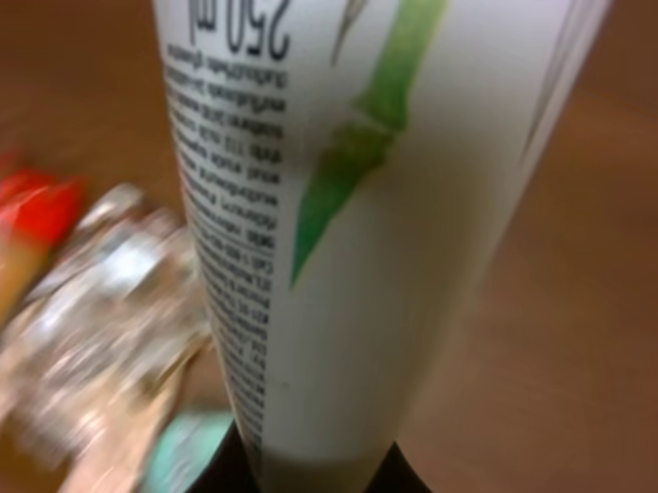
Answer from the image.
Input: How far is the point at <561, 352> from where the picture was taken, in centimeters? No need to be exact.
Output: 37 cm
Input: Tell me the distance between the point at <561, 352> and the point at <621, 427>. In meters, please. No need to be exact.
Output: 0.07 m
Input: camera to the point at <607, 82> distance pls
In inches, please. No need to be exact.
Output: 18 in
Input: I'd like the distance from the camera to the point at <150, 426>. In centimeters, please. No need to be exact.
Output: 31 cm
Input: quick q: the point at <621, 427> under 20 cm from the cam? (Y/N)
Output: N
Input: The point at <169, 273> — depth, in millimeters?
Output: 338 mm
